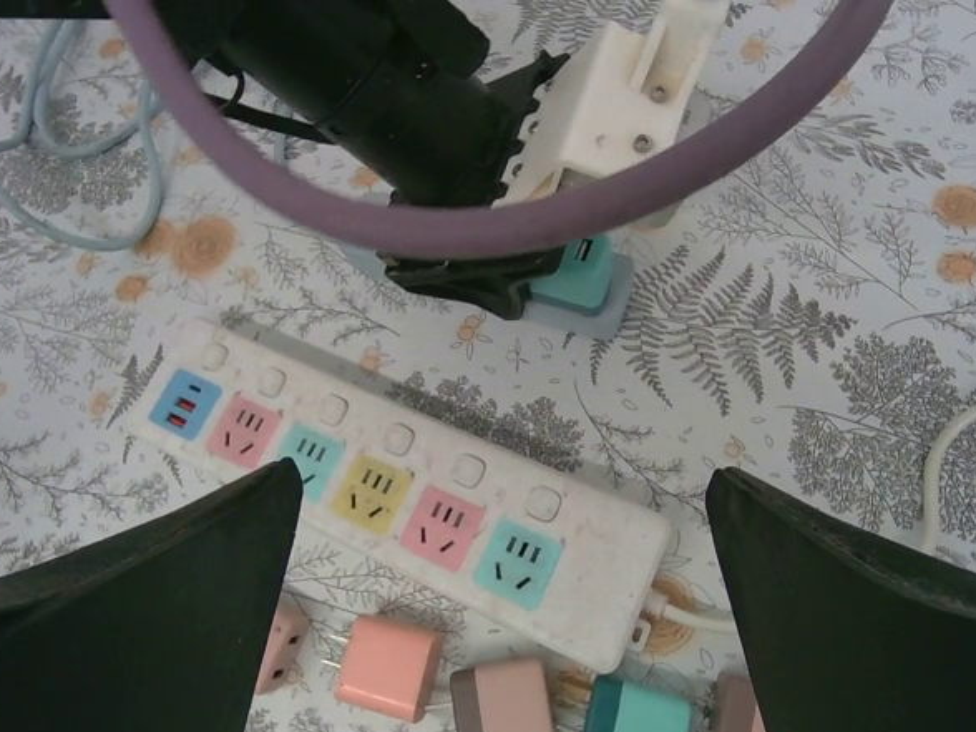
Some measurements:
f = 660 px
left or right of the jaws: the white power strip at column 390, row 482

left

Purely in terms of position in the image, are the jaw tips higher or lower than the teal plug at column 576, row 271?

lower

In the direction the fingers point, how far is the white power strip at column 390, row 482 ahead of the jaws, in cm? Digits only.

10.1

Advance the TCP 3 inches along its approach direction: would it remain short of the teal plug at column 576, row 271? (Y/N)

Y

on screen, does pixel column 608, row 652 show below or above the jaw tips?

below

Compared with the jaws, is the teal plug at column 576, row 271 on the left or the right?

right

